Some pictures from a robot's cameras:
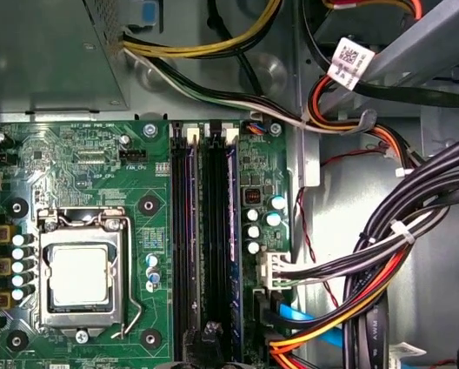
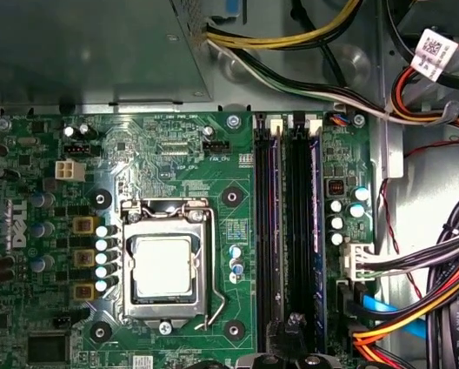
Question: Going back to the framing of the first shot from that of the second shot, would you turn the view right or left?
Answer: right

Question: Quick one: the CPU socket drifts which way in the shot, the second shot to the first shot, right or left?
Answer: left

